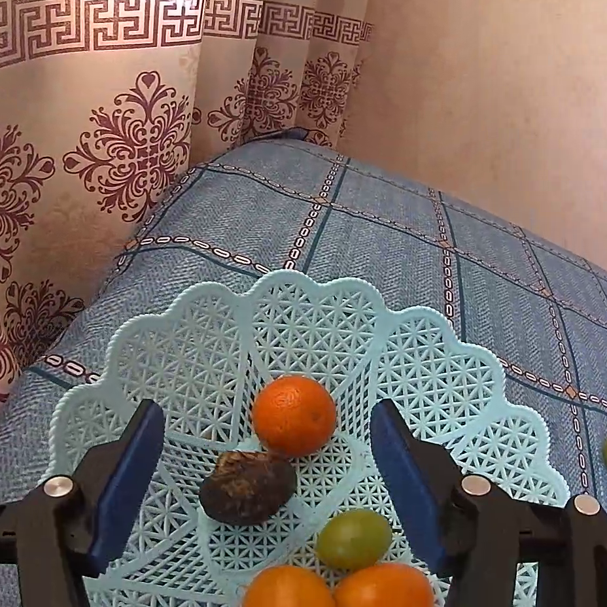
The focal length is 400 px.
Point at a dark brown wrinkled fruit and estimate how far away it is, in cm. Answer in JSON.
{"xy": [248, 487], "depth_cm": 14.6}
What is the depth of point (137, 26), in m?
0.23
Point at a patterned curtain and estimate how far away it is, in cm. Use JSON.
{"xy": [7, 191], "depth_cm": 25.9}
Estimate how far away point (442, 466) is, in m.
0.08
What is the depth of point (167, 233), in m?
0.29
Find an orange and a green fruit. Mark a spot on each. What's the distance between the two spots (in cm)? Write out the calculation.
Orange: pixel (293, 415), depth ≈ 16.8 cm
Green fruit: pixel (355, 539), depth ≈ 13.6 cm
Offset across the image ≈ 5.0 cm
Depth offset = 16.8 - 13.6 = 3.2 cm
Total distance = sqrt(offset across the image^2 + depth offset^2) = sqrt(5.0^2 + 3.2^2) = 5.9 cm
